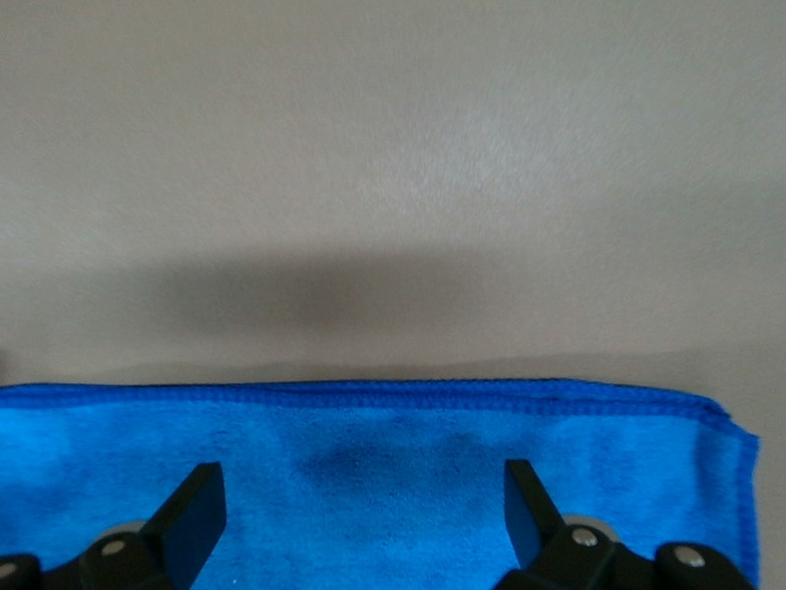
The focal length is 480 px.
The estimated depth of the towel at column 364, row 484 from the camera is 177 mm.
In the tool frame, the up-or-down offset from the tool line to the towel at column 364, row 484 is 12 mm down.
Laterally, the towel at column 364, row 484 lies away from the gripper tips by 1 mm to the left.
